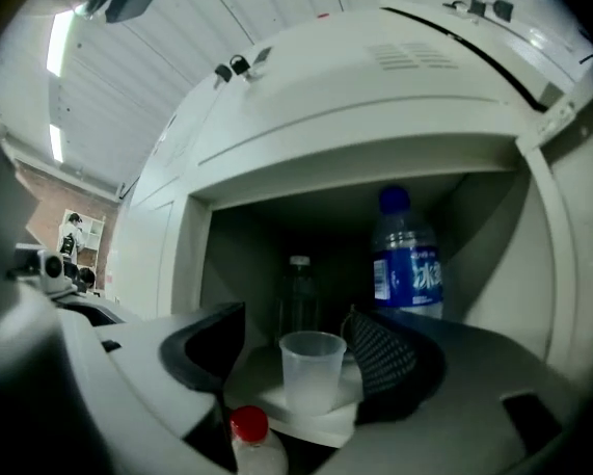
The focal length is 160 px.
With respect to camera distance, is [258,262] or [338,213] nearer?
[338,213]

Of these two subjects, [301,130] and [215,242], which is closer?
[301,130]

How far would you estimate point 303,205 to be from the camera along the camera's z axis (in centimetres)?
20.6

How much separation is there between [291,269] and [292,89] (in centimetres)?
27.5

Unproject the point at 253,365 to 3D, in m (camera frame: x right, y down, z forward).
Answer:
(-0.064, 0.195, 0.198)

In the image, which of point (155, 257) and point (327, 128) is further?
point (155, 257)

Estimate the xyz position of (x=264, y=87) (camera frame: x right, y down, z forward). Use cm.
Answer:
(-3.3, -15.0, 11.8)

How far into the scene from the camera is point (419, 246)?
10.9 centimetres

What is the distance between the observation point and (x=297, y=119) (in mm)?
87

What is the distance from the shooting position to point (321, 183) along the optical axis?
0.313 feet

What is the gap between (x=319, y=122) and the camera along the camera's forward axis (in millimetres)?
80

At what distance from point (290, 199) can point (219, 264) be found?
12.2 centimetres

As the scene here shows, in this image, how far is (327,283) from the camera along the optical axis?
32.9 cm

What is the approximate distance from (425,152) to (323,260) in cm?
29.3

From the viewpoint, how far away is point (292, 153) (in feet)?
0.27

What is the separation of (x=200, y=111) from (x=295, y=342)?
350 mm

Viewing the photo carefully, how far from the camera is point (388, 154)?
70 mm
